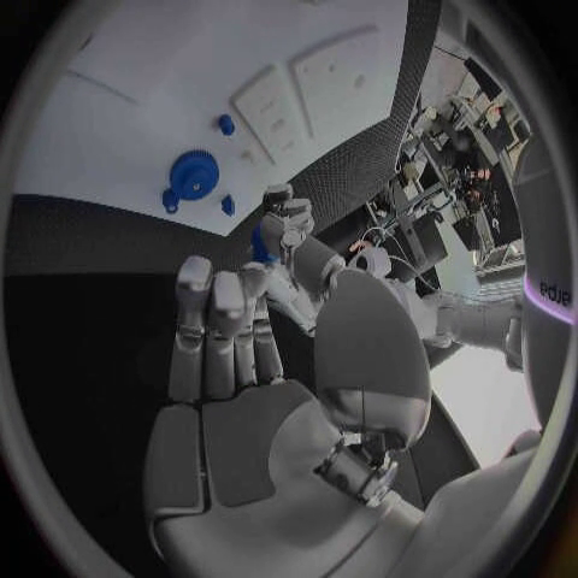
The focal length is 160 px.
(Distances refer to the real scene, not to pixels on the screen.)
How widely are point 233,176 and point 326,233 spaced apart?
44.96 inches

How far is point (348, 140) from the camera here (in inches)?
9.10

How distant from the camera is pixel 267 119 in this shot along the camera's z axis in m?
0.144

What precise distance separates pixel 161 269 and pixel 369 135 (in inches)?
18.55

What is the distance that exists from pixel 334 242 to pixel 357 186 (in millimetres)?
887

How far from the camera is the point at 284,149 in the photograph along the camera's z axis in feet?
0.649

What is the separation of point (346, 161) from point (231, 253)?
332 millimetres

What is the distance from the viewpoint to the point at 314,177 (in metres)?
0.299

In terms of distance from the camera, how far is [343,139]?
0.224 m

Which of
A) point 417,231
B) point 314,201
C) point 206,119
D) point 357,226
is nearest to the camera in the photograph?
point 206,119

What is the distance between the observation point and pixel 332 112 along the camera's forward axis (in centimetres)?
16.8

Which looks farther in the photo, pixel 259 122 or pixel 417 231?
pixel 417 231

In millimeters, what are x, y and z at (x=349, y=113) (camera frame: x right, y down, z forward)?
(98, -208, 176)

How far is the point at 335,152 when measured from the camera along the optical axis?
250 millimetres

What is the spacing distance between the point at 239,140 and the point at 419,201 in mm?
1322

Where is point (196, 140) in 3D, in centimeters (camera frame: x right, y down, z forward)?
(-9.2, -12.6, 13.0)

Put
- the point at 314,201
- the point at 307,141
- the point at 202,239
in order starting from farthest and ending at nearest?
the point at 314,201, the point at 202,239, the point at 307,141

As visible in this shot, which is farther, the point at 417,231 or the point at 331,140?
the point at 417,231

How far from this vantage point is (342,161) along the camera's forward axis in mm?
285

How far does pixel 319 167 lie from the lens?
0.276m

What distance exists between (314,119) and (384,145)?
0.225m

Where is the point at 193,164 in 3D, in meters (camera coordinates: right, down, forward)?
(-0.098, -0.108, 0.140)

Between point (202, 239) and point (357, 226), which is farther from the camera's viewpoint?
point (357, 226)
